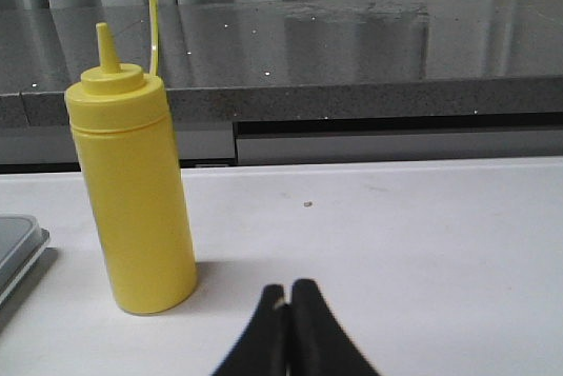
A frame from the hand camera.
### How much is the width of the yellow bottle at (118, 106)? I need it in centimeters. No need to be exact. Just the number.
6

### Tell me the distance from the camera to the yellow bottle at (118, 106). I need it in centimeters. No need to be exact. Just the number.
30

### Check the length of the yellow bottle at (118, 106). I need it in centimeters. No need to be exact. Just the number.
19

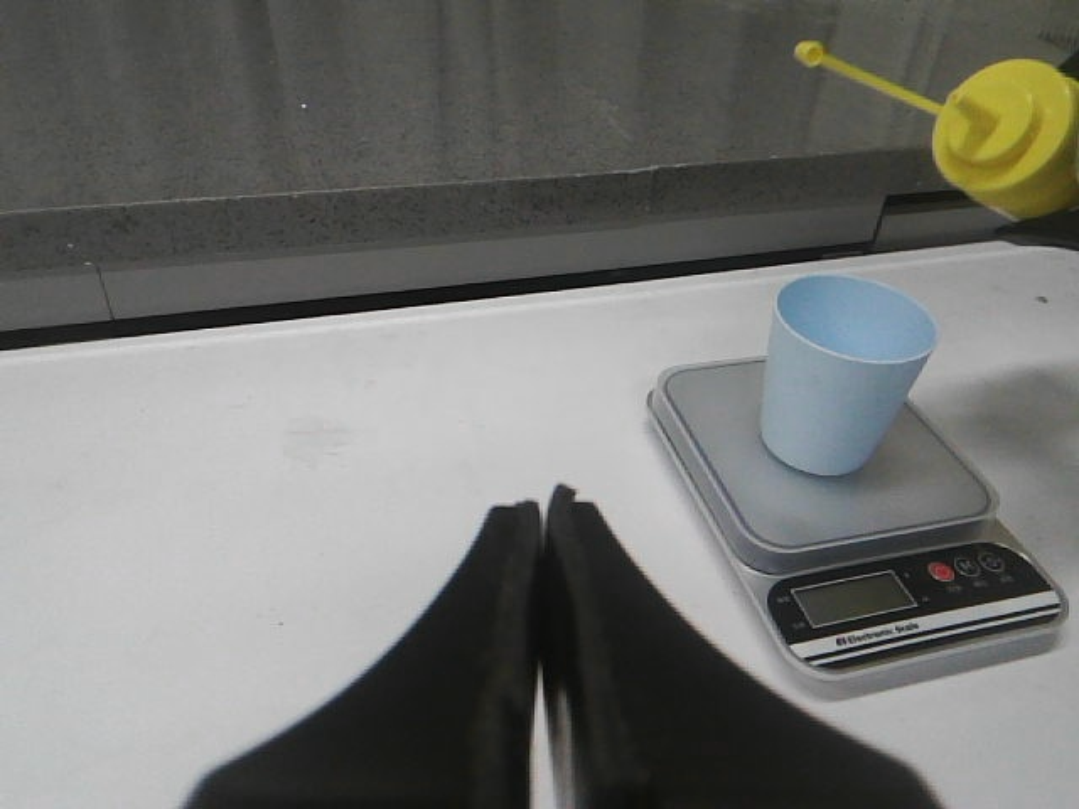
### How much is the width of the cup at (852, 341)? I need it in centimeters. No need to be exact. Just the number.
7

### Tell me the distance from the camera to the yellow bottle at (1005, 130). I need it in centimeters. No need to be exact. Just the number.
35

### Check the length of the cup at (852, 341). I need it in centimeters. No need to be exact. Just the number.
10

